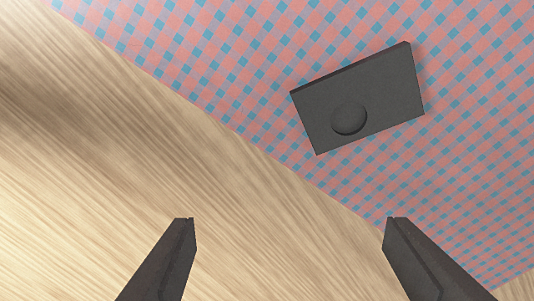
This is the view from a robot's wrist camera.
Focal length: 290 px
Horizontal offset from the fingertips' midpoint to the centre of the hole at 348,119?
44mm
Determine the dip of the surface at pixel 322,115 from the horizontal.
0°
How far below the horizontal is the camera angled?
61°
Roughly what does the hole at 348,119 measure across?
23mm
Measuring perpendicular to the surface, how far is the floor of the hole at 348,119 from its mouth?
4mm
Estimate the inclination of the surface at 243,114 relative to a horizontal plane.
0°
